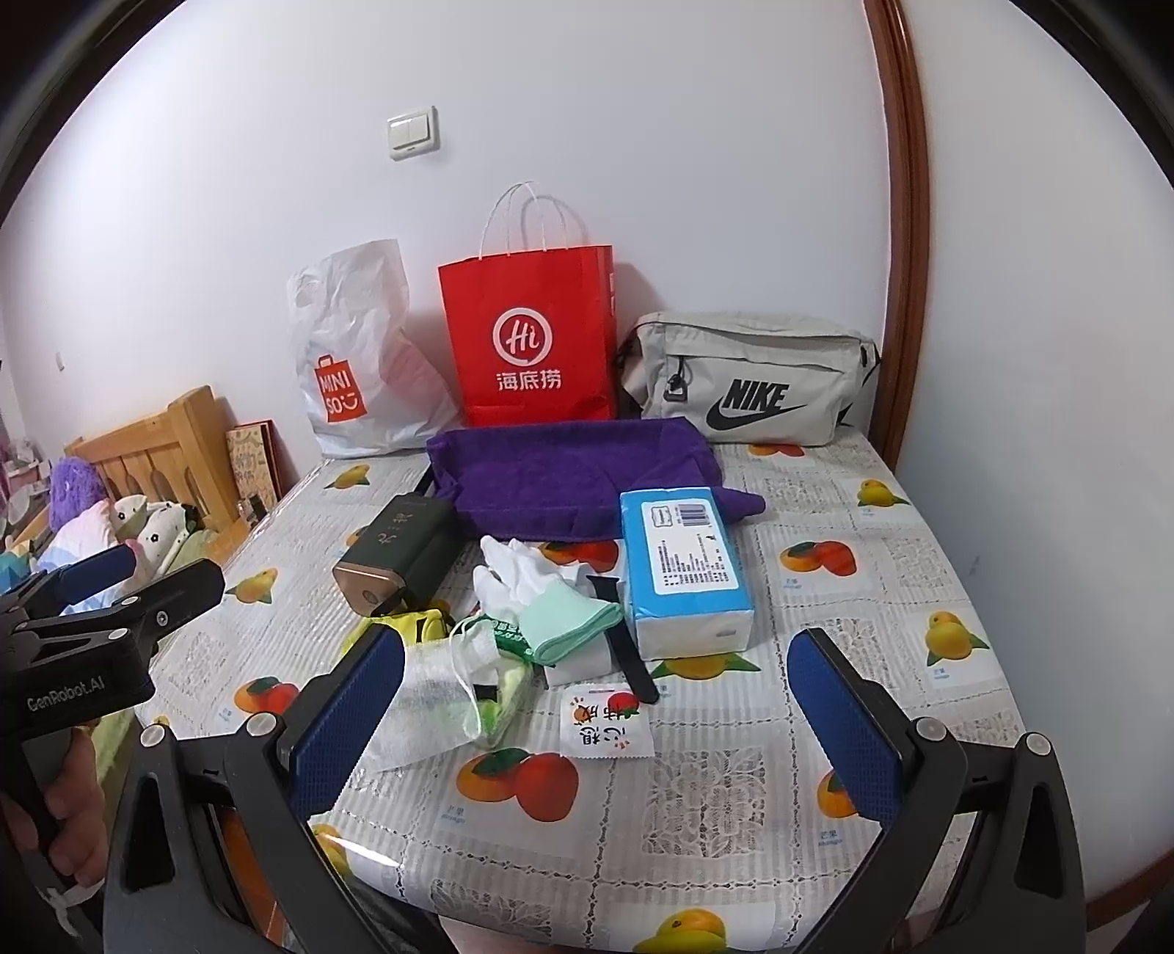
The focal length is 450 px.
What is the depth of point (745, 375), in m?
0.572
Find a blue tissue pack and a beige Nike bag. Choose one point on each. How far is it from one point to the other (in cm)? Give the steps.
Blue tissue pack: at (687, 588), depth ≈ 32.6 cm
Beige Nike bag: at (752, 379), depth ≈ 57.2 cm
Gap in the image plane ≈ 27.0 cm
Depth gap = 57.2 - 32.6 = 24.6 cm
Total distance = √(gap in the image plane² + depth gap²) = √(27.0² + 24.6²) = 36.5 cm
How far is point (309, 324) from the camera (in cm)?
51.6
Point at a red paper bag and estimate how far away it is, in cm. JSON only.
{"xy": [532, 319], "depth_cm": 57.6}
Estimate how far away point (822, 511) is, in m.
0.482
